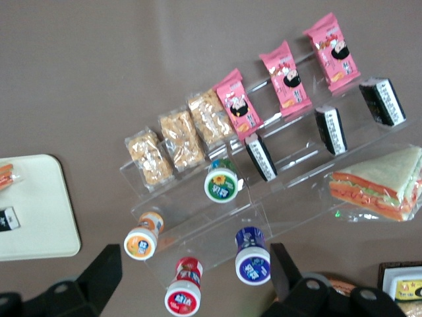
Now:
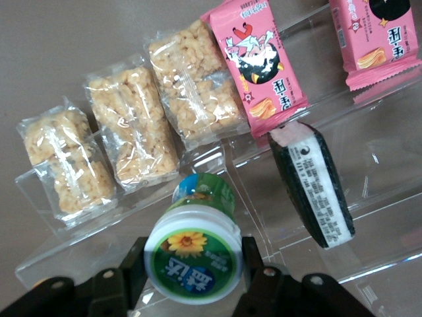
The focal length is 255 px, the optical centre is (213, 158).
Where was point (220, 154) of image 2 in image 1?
[224, 150]
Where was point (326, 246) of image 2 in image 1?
[267, 180]
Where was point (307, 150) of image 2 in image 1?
[255, 145]
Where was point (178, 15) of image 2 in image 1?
[199, 82]
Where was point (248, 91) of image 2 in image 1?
[235, 120]
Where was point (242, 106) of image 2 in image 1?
[233, 127]
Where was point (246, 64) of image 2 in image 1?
[233, 108]
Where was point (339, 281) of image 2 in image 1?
[276, 197]
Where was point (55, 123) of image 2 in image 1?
[143, 139]
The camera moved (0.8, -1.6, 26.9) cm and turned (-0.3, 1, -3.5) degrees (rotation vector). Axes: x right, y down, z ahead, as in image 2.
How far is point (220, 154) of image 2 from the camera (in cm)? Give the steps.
Match in image 1: (224, 150)
Lens distortion: small
With the camera's turn undone = (224, 150) rotated by (0.3, -1, 3.5) degrees = (220, 149)
Disparity in y = 149 - 154 = -5 px, too small to triangulate
Estimated depth ≈ 27.2 cm
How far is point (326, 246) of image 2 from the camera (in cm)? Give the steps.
Match in image 1: (267, 180)
Lens distortion: small
With the camera's turn undone = (267, 180) rotated by (0.3, -1, 3.5) degrees = (261, 182)
Disparity in x = 261 - 326 = -65 px
Pixels from centre = 261 - 213 = 48 px
Depth = (focal length · move right - pixels from centre · move ahead) / disparity = (255 · 0.8 - 48 · 26.9) / (-65) = (204 - 1291.2) / (-65) = -1087.2 / (-65) = 16.7 cm
